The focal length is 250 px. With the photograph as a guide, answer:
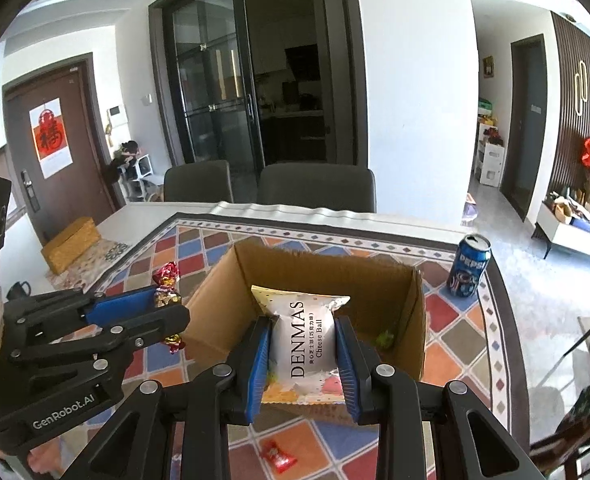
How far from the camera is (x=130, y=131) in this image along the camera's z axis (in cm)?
181.0

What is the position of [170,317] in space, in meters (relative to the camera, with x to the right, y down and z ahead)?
(-0.068, 0.041, 0.119)

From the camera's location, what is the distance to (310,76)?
286.9 cm

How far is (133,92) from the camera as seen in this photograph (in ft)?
5.125

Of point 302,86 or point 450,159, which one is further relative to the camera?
point 302,86

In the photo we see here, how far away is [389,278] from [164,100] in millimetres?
2076

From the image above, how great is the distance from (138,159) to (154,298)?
7.264ft

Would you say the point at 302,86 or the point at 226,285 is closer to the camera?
the point at 226,285

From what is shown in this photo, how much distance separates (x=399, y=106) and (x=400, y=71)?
198 millimetres

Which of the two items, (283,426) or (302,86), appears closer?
(283,426)

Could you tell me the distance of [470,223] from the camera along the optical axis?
5.518 feet

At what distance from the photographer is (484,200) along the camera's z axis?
2245 millimetres

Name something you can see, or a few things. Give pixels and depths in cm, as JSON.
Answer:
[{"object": "Pepsi can", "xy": [469, 267], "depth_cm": 33.5}, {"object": "open cardboard box", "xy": [218, 297], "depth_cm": 29.2}]

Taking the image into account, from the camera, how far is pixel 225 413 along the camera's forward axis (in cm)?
5.9

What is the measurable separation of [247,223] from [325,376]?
0.620 meters

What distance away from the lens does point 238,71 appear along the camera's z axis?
1.348m

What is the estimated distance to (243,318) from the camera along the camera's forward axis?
35.3cm

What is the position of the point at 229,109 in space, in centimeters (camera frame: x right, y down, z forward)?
(-46.8, -92.9, 155.9)
